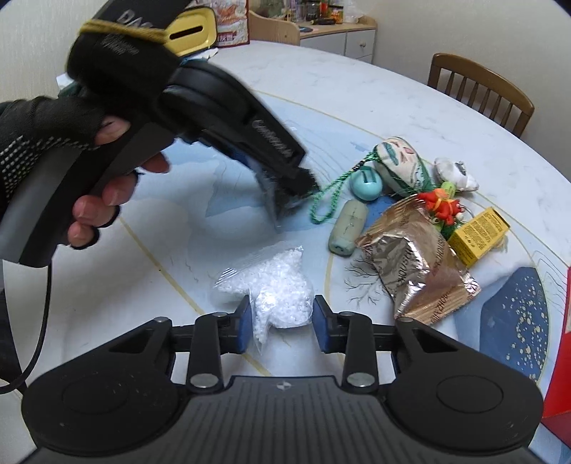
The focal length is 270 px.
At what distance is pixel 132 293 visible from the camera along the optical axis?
0.191m

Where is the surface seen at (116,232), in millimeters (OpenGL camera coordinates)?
(-164, 6, -227)

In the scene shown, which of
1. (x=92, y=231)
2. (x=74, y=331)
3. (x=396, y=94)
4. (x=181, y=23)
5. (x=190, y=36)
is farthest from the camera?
(x=190, y=36)

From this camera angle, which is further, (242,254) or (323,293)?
(242,254)

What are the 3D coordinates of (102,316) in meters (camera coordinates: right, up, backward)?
(-0.149, -0.065, -0.177)

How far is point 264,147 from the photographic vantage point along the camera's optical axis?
0.123 meters

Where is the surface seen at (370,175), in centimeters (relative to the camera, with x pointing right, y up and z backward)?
(8.2, 5.9, -23.4)

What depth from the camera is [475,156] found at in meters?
0.303

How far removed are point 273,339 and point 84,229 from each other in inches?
5.41

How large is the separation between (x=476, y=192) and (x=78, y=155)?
0.371m

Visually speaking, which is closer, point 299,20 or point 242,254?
point 242,254

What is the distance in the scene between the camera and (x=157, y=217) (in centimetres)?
23.8

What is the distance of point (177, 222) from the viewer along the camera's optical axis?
233 mm

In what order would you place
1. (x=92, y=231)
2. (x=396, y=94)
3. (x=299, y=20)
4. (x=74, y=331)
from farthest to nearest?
(x=299, y=20)
(x=396, y=94)
(x=74, y=331)
(x=92, y=231)

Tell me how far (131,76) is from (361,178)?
204mm

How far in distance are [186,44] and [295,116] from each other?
0.470m

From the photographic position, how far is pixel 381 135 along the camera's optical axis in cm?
31.5

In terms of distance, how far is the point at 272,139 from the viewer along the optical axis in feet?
0.402

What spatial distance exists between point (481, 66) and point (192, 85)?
1111 millimetres

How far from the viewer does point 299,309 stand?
0.138 meters

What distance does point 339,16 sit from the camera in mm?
773

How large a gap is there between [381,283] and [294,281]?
0.281ft

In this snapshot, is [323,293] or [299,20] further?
[299,20]
